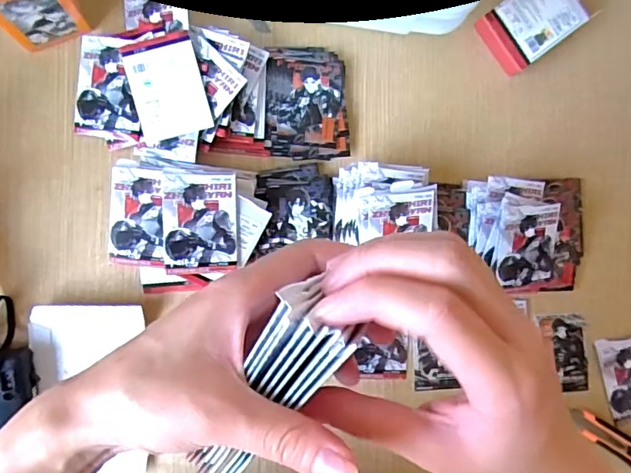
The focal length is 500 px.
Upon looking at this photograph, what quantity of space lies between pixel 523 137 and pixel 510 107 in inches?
1.60

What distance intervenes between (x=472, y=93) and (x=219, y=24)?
31.5 centimetres

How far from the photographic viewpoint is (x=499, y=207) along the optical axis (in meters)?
0.576

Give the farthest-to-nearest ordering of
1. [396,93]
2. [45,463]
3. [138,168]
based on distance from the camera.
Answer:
[396,93]
[138,168]
[45,463]

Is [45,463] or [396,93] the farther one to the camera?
[396,93]

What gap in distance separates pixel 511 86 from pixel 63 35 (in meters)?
0.528

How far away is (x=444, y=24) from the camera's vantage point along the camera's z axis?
19.59 inches

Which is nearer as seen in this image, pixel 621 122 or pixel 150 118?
pixel 150 118

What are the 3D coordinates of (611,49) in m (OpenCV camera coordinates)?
(0.385, -0.244, 0.658)

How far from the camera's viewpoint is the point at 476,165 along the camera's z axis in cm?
62.1

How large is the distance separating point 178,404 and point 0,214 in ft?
1.568

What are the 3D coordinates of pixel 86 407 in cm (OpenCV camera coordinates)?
(-9.2, 6.9, 20.2)

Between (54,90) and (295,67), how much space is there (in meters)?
0.267

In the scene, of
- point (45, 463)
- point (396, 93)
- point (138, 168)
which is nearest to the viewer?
point (45, 463)

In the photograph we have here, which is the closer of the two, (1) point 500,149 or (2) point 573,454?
(2) point 573,454

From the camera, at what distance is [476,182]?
588mm

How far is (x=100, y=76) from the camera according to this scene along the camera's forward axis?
54.7cm

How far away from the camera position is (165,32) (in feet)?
1.798

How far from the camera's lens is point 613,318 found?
0.648m

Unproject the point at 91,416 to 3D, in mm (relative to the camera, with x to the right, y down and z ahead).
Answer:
(-90, 72, 202)

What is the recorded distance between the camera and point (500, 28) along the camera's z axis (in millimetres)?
605

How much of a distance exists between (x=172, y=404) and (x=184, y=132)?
0.406 m

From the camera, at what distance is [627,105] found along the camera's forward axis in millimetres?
660
